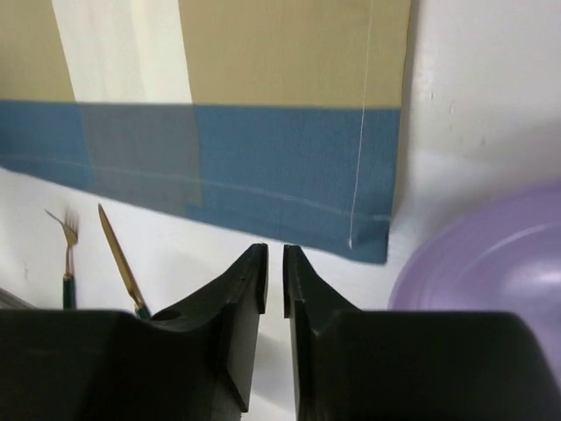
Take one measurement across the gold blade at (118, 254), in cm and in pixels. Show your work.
Actual size ≈ 11.4 cm
Edge pixels: (98, 207), (140, 307)
Size in the image = sqrt((140 - 98)^2 + (307 - 207)^2) = 108 px
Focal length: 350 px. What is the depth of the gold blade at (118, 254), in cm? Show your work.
Distance from the camera = focal length * actual size / size in the image = 350 * 11.4 / 108 = 36.9 cm
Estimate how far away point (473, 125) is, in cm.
16.5
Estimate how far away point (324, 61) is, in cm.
18.7
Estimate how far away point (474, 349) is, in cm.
3.1
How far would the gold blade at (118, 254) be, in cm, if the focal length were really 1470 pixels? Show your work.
Distance from the camera = focal length * actual size / size in the image = 1470 * 11.4 / 108 = 155.2 cm
